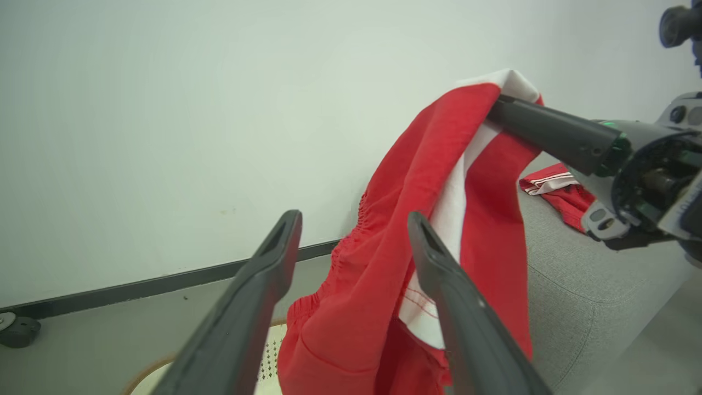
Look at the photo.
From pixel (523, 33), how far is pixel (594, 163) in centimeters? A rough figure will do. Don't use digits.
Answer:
eighty-six centimetres
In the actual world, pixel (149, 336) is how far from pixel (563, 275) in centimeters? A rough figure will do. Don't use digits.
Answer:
seventy-nine centimetres
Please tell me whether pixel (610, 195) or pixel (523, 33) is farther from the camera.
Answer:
pixel (523, 33)
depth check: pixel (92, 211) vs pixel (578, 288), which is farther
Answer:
pixel (92, 211)
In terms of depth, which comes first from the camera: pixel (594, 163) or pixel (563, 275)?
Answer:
pixel (594, 163)
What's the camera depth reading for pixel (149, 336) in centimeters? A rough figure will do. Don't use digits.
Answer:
fifty-five centimetres
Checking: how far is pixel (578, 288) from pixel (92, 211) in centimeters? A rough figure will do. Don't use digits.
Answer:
eighty-five centimetres
